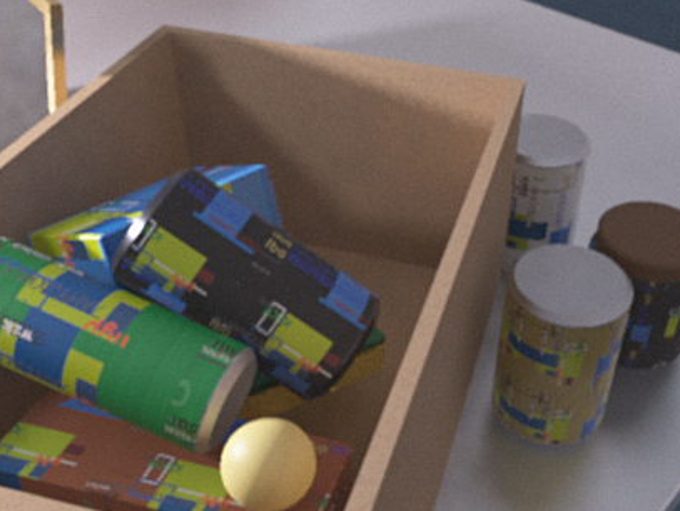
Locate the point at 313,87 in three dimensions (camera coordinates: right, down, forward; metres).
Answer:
(-0.017, -0.117, 0.596)

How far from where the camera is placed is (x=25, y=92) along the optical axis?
60.3 centimetres

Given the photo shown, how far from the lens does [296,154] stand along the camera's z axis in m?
0.635

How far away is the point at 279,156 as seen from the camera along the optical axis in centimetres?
64.1

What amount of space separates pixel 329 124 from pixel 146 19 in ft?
1.730

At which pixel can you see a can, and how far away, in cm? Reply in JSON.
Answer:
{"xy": [558, 343], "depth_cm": 46.2}

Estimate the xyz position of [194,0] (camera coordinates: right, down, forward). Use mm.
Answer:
(-180, -321, 1093)

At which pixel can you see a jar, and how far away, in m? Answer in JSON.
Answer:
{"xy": [657, 276], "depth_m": 0.515}

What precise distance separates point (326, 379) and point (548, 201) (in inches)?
10.35

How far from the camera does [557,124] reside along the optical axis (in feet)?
2.033

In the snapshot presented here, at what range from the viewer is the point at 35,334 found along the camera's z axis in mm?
380

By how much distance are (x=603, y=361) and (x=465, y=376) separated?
0.089 m

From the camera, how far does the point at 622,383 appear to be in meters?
0.559

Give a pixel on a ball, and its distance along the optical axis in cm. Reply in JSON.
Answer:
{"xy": [268, 465], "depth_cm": 34.8}

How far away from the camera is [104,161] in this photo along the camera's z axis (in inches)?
22.12

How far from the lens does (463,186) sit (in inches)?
23.72
